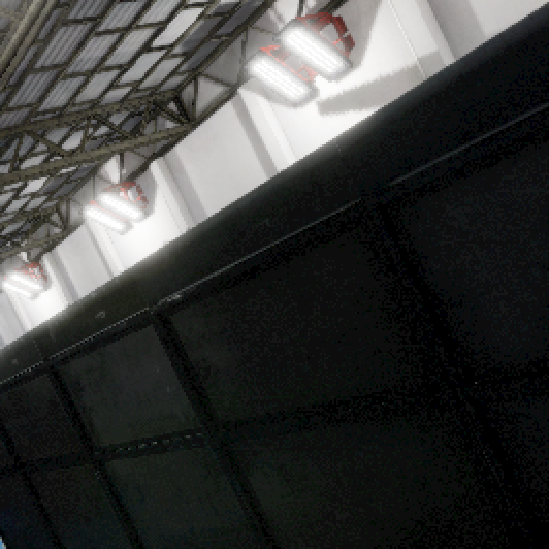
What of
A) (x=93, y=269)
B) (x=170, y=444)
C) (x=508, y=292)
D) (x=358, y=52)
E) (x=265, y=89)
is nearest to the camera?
(x=508, y=292)

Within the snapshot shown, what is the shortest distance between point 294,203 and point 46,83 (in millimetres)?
10753

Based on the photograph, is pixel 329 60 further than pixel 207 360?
Yes

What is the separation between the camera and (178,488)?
17.9ft

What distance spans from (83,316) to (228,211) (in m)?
2.07

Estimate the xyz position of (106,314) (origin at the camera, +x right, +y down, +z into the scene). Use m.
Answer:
(-1.38, 0.33, 5.19)

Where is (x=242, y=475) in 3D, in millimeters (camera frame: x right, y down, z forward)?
(-256, 1500, 4835)

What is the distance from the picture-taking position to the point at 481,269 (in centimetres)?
325

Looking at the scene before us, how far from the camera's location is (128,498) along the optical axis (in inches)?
239

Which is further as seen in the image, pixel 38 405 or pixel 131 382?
pixel 38 405

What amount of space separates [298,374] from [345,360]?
0.39 metres

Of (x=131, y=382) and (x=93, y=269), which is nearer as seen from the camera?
(x=131, y=382)

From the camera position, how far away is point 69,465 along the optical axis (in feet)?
22.0

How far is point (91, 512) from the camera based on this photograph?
672 cm

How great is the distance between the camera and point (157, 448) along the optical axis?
17.6ft

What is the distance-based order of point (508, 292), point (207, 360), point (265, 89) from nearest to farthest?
point (508, 292), point (207, 360), point (265, 89)

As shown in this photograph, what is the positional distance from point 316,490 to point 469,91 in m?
2.62

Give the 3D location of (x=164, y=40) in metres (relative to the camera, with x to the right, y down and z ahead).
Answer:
(-2.40, -4.83, 14.05)

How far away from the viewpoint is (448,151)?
3.11 meters

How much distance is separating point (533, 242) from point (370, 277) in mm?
805

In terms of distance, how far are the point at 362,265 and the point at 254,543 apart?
2.60 metres

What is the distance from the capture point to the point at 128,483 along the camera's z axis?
5978 mm

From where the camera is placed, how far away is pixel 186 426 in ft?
16.7
